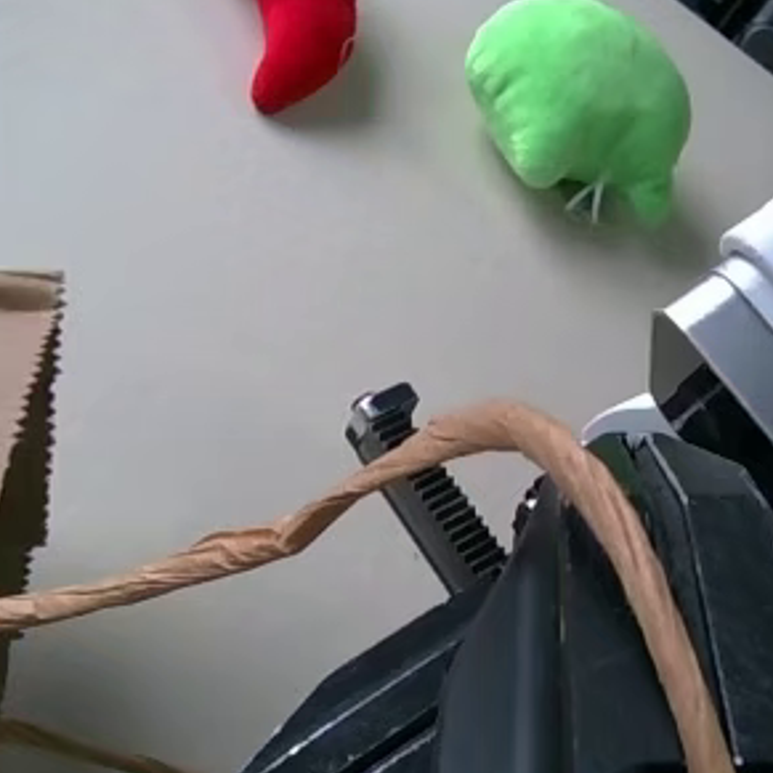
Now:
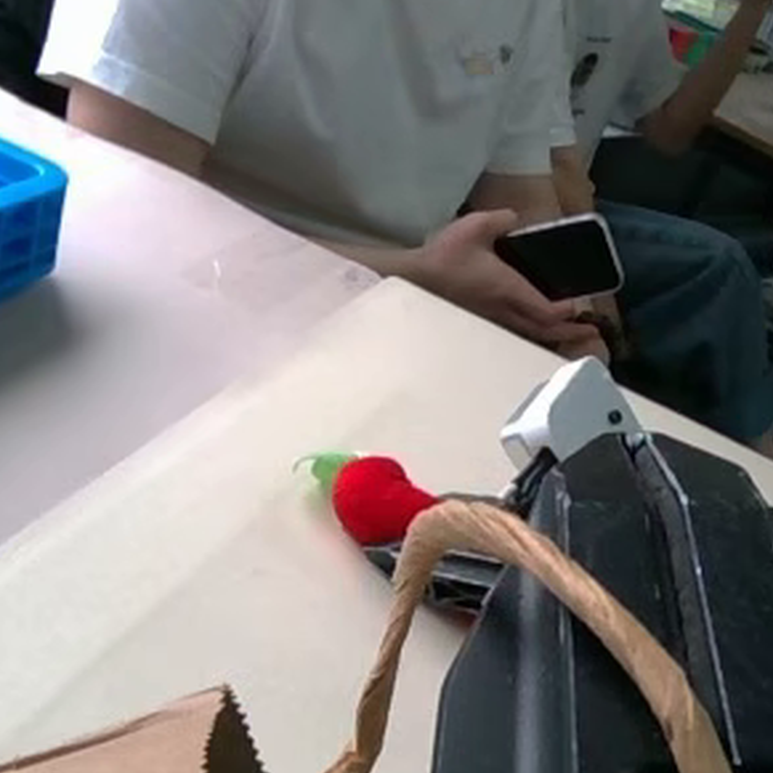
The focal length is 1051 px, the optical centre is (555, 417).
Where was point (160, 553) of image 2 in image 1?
out of view
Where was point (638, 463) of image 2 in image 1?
on the gripper
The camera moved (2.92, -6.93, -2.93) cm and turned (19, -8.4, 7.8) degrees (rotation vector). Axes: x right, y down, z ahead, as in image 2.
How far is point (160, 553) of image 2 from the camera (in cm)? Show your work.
In image 1: out of view, so can't triangulate
Depth ~ 41.2 cm
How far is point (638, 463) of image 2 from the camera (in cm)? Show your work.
In image 1: it moves with the camera, so can't triangulate
Depth ~ 8.6 cm
